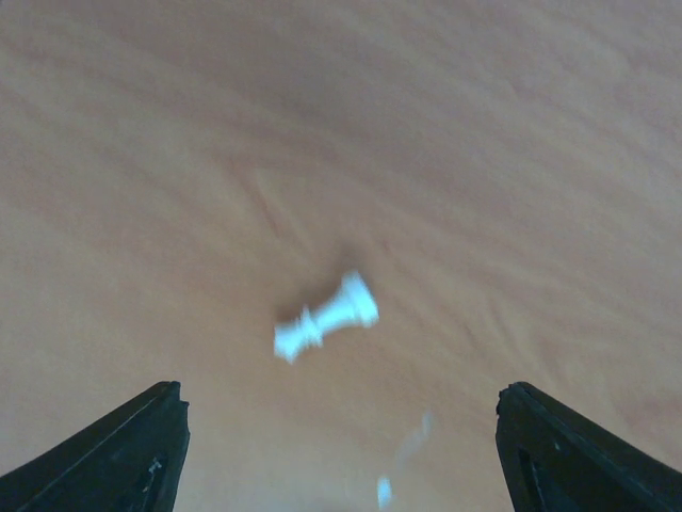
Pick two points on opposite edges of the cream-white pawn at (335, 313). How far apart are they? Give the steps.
True span ~ 4.4 cm
Edges: (274, 351), (370, 293)
Span in pixels = sqrt((370 - 274)**2 + (351 - 293)**2) = 112 px
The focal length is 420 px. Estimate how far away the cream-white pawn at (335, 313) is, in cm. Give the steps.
Distance from the camera = focal length * true span / span in pixels = 420 * 4.4 / 112 = 16.5 cm
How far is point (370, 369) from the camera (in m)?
0.168
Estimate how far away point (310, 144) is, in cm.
17.0
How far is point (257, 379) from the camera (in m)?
0.162
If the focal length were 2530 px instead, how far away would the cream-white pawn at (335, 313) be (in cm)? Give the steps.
Distance from the camera = focal length * true span / span in pixels = 2530 * 4.4 / 112 = 99.4 cm
